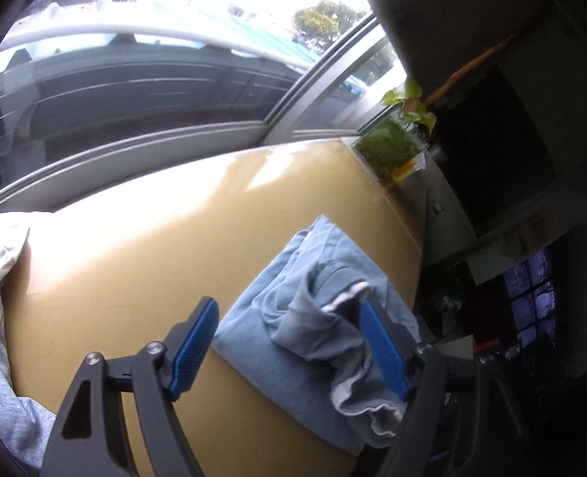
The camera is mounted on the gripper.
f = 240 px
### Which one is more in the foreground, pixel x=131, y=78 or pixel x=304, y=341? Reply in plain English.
For pixel x=131, y=78 versus pixel x=304, y=341, closer to the camera is pixel x=304, y=341.

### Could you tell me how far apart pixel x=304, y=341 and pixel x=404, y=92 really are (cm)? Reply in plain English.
The distance of pixel x=304, y=341 from pixel x=404, y=92 is about 59.3 centimetres.

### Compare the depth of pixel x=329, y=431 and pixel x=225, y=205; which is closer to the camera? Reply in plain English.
Comparing how far pixel x=329, y=431 and pixel x=225, y=205 are from the camera, the nearer is pixel x=329, y=431.

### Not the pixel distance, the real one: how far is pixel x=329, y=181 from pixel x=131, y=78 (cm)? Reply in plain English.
The distance separating pixel x=329, y=181 and pixel x=131, y=78 is roughly 42.5 centimetres.

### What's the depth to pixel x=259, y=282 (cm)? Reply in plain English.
The distance between the lens and pixel x=259, y=282 is 21.1 centimetres.

